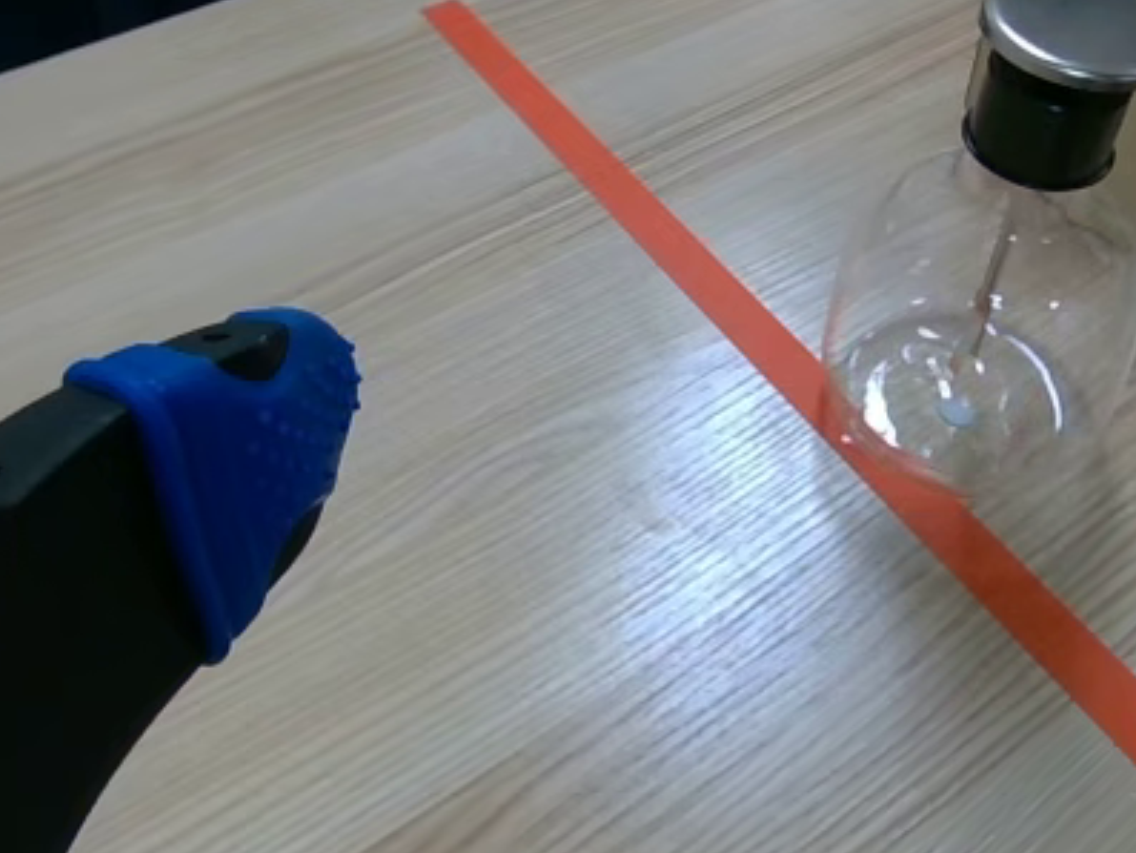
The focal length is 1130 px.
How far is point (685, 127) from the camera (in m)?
0.474
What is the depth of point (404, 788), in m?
0.297
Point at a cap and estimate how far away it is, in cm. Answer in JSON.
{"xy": [1077, 38], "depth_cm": 26.6}
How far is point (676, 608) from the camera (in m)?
0.332
